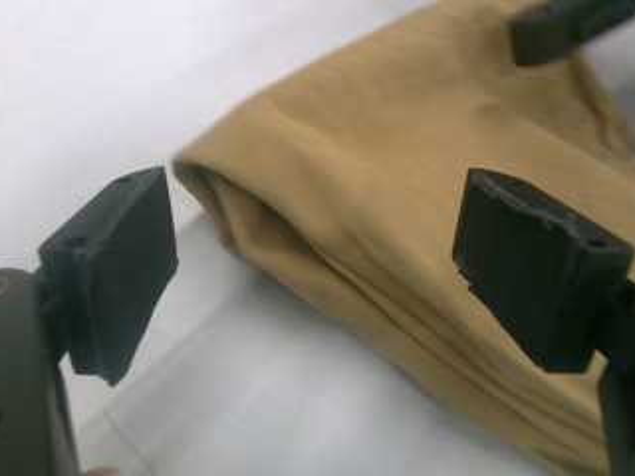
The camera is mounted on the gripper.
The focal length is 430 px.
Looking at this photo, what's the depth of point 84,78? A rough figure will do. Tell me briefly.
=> Somewhere near 18 centimetres.
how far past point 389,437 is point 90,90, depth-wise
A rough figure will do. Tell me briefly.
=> 4 centimetres farther.
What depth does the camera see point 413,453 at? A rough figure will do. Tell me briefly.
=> I'd say 14 centimetres.
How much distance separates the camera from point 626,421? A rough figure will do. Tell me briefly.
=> It's 6 centimetres away.
